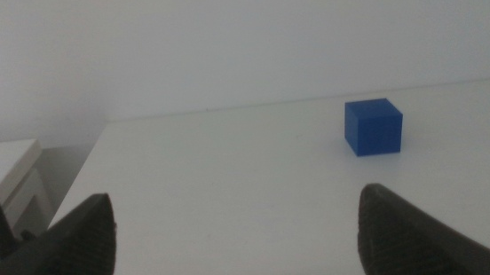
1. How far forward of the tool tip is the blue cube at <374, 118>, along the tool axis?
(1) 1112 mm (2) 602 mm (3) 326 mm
(3) 326 mm
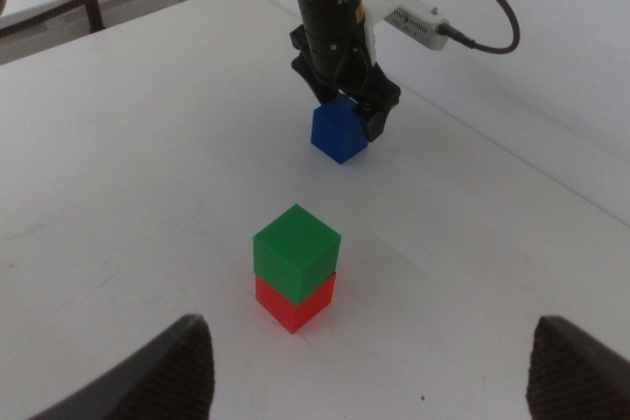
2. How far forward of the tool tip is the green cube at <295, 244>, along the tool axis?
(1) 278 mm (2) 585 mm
(1) 278 mm
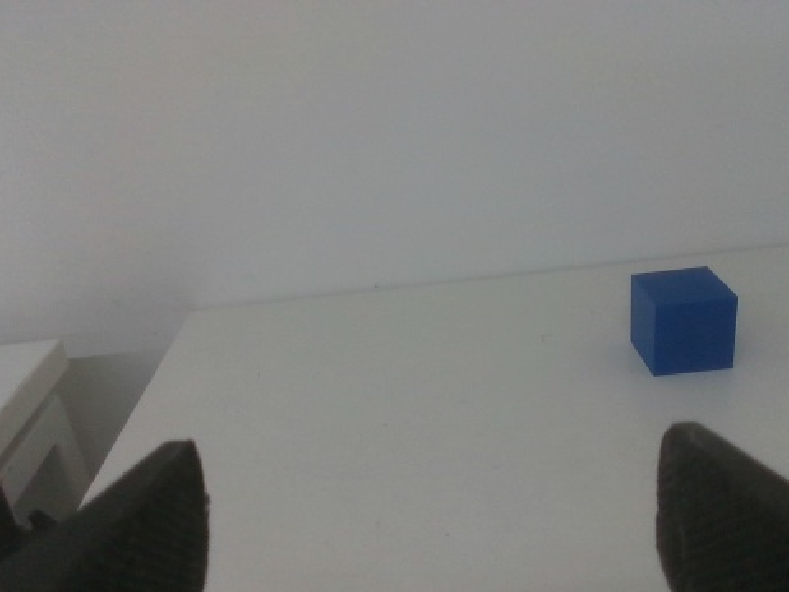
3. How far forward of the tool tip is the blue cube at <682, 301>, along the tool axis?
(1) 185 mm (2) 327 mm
(2) 327 mm
